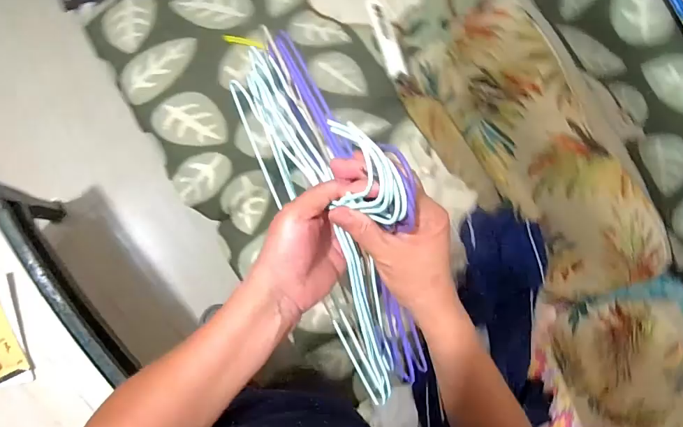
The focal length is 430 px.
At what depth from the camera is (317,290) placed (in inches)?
13.07

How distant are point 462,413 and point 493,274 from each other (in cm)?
67.9

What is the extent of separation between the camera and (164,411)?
0.262 m

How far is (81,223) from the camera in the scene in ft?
3.770

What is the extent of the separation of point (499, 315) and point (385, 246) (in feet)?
2.564

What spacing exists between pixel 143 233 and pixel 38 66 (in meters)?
0.767

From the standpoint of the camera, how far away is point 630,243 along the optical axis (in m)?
0.823

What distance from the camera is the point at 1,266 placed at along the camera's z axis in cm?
60.1

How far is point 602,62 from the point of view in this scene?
72.4cm

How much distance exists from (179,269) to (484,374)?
1196mm

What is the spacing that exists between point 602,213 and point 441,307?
73.9 centimetres

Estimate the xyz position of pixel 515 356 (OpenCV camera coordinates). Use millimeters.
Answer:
(443, 348, 973)

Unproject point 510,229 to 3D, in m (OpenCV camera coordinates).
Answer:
(0.414, 0.031, 0.994)

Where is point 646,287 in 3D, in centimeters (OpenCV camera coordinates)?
(86.0, 17.2, 96.9)

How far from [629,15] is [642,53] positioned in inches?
2.95

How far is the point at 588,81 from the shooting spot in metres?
0.847

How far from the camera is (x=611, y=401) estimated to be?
1009 millimetres

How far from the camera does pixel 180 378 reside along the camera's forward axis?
0.904 feet

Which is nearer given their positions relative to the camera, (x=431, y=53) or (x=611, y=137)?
(x=611, y=137)
